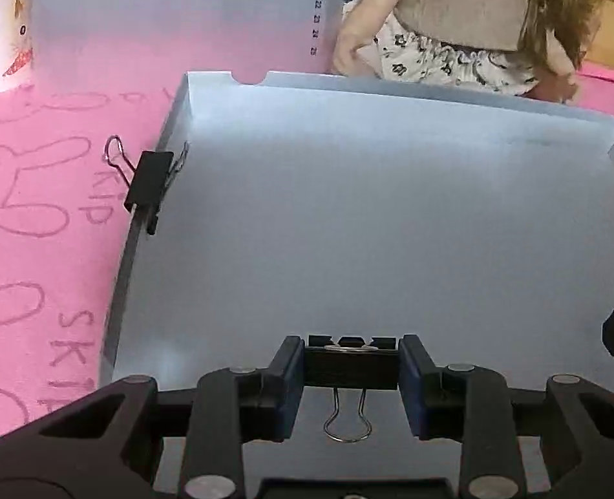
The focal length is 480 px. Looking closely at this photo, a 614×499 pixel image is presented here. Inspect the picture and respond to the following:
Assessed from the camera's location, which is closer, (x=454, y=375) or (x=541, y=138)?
(x=454, y=375)

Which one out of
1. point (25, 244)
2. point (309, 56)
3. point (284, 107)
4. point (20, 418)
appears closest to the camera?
point (20, 418)

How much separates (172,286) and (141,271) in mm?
17

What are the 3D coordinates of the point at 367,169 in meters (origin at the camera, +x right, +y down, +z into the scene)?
(0.033, -0.044, 0.262)

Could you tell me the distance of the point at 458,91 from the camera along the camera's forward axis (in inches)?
10.74

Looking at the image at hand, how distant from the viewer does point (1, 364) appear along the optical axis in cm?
17.8

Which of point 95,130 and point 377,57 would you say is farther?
point 377,57

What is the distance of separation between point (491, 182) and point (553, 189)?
44 millimetres

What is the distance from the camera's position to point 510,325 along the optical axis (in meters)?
0.210

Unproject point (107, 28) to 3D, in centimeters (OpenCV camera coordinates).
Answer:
(-14.2, -15.1, 29.0)

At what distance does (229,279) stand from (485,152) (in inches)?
6.92

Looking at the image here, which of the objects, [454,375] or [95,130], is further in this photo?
[95,130]

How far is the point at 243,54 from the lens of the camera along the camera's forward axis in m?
0.309

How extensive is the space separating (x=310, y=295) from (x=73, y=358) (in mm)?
108

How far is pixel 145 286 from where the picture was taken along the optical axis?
0.633 feet

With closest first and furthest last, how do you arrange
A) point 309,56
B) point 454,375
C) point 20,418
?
point 454,375 < point 20,418 < point 309,56

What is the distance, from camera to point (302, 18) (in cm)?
29.5

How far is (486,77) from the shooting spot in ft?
1.071

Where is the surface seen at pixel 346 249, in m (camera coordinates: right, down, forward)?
(0.018, 0.000, 0.228)

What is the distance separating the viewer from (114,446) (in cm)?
6.9

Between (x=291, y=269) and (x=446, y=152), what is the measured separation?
12.7cm

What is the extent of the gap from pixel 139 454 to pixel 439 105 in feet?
0.848

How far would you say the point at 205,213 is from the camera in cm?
23.3
